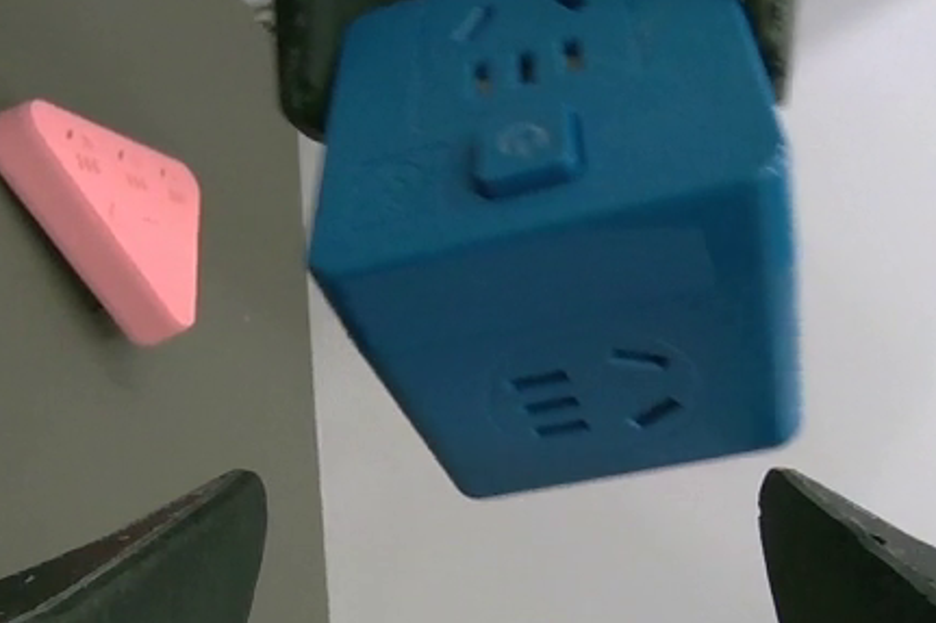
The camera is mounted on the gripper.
Determine if the blue adapter sits right or left of the pink socket block at (109, 198) in the picture.
Right

The blue adapter is staying where it is; to get the pink socket block at (109, 198) there, must it go farther from the camera or closer to it?
Closer

Is the pink socket block at (109, 198) more than 7 centimetres in width? Answer yes or no.
Yes

